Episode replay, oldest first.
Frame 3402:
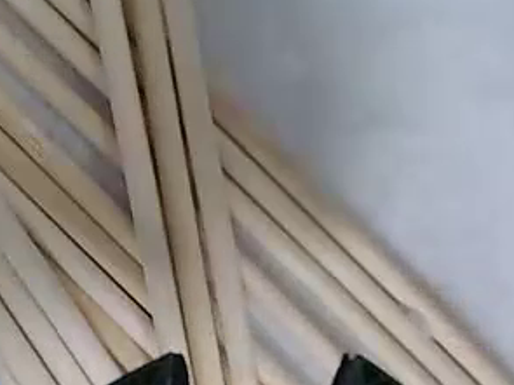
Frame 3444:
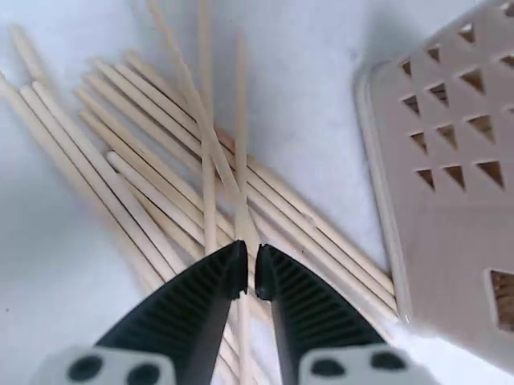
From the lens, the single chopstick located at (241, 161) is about 17 cm away.
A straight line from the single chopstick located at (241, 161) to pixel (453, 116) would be 9 cm long.
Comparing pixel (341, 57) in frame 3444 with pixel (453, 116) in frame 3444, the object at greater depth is pixel (341, 57) in frame 3444.
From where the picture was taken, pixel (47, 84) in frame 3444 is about 16 cm away.
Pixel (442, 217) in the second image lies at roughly 15 cm from the camera.
